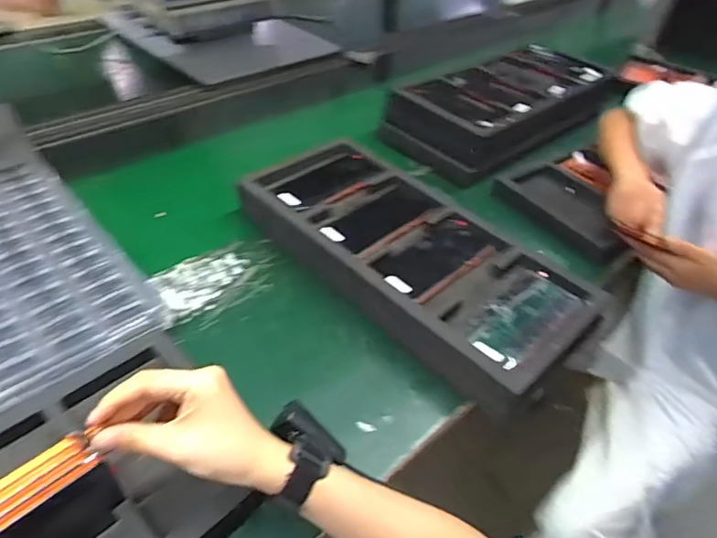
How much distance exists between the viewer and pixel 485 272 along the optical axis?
26.47 inches

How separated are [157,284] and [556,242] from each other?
60.0 cm

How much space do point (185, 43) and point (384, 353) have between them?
3.530 ft

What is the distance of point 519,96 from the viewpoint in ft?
3.409

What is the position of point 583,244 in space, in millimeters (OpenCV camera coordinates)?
(344, -37, 800)

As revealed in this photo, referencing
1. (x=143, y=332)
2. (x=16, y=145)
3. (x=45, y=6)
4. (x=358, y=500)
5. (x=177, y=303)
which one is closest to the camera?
(x=358, y=500)

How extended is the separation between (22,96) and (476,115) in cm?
111.2

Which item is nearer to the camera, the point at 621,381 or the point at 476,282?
the point at 476,282

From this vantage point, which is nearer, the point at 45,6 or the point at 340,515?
the point at 340,515

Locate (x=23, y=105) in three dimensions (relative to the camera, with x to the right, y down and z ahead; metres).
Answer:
(-0.842, -0.410, 1.317)

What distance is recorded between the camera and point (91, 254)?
2.094ft

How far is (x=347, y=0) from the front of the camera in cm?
168.6

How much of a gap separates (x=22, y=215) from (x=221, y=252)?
25.5 cm

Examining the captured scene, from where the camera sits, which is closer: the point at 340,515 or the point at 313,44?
the point at 340,515

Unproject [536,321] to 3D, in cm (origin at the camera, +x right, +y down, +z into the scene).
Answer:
(21.3, 6.3, 62.8)

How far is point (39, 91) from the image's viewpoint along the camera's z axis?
52.15 inches

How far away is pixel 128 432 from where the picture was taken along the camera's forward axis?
38.6 cm

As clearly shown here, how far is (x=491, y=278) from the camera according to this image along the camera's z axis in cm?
66.6

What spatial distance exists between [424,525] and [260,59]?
127.5cm

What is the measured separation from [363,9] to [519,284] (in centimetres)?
142.9

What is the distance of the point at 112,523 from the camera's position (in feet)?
1.417

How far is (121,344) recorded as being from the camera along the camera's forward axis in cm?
55.4

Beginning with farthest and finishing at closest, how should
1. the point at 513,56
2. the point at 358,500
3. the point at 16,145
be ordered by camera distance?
the point at 513,56
the point at 16,145
the point at 358,500
